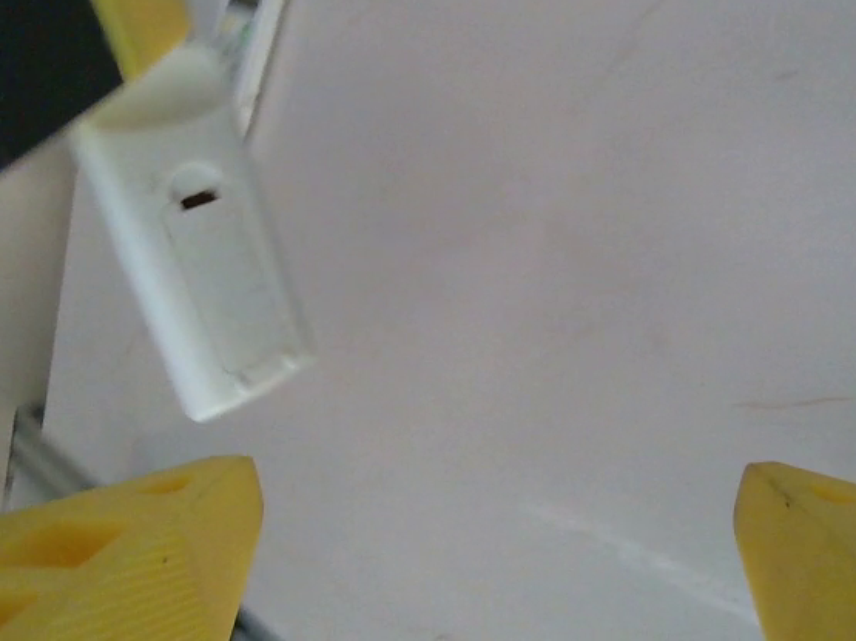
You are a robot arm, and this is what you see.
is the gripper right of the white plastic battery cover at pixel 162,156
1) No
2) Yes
2)
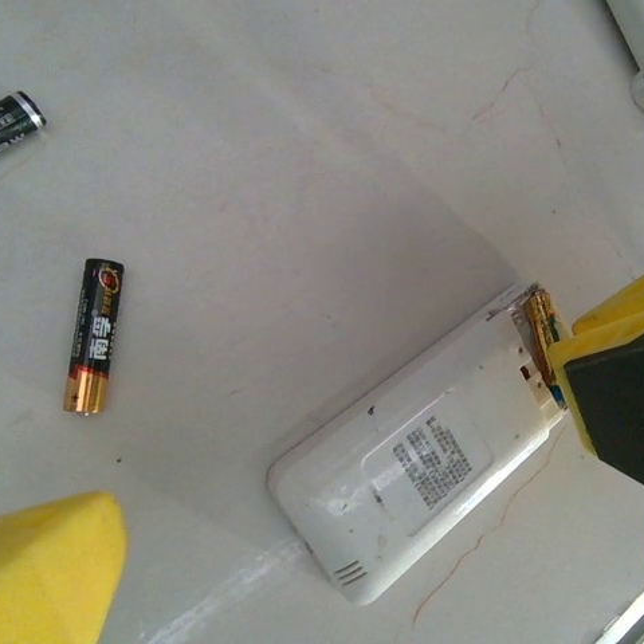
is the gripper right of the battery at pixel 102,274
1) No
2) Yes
2)
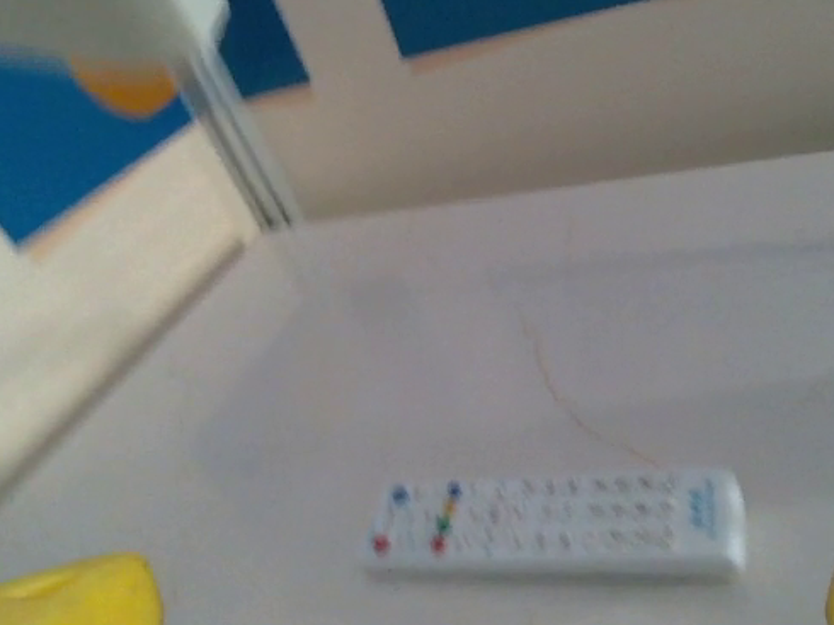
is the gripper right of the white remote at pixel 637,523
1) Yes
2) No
2)
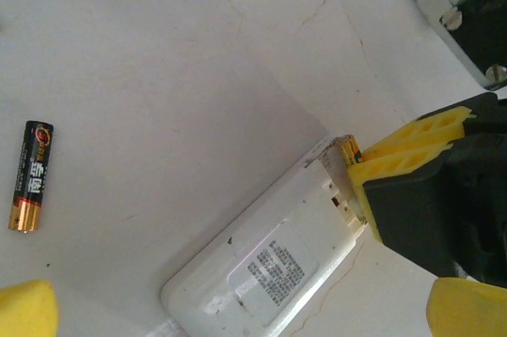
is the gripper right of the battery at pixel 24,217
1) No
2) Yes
2)
